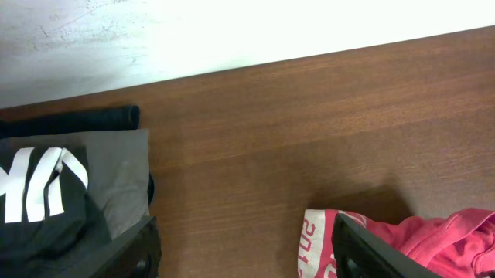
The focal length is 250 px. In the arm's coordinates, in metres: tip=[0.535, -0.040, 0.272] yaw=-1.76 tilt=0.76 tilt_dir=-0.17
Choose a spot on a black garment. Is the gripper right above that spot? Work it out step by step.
Black garment: at (45, 244)
Where the gripper would land: (248, 220)
Error right in the picture ≈ -0.214 m
Error up in the picture ≈ -0.027 m
Picture right, in the arm's axes = (cos(yaw), sin(yaw)) = (cos(-1.76), sin(-1.76)) = (-0.188, -0.982)
Picture up, in the arm's axes = (-sin(yaw), cos(yaw)) = (0.982, -0.188)
Move = error right × picture right + error up × picture up = -0.214 × (-0.188, -0.982) + (-0.027) × (0.982, -0.188) = (0.014, 0.215) m
Goal = tip + move = (0.535, -0.040) + (0.014, 0.215) = (0.549, 0.175) m
Distance to move = √(0.014² + 0.215²) = 0.215 m
Lined up (within 0.02 m)? 0.215 ≥ 0.02, so no
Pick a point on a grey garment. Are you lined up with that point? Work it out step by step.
Grey garment: at (116, 147)
Where the gripper would land: (248, 220)
Error right in the picture ≈ -0.168 m
Error up in the picture ≈ 0.086 m
Picture right, in the arm's axes = (cos(yaw), sin(yaw)) = (cos(-1.76), sin(-1.76)) = (-0.188, -0.982)
Picture up, in the arm's axes = (-sin(yaw), cos(yaw)) = (0.982, -0.188)
Move = error right × picture right + error up × picture up = -0.168 × (-0.188, -0.982) + 0.086 × (0.982, -0.188) = (0.116, 0.149) m
Goal = tip + move = (0.535, -0.040) + (0.116, 0.149) = (0.651, 0.109) m
Distance to move = √(0.116² + 0.149²) = 0.189 m
Lined up (within 0.02 m)? 0.189 ≥ 0.02, so no
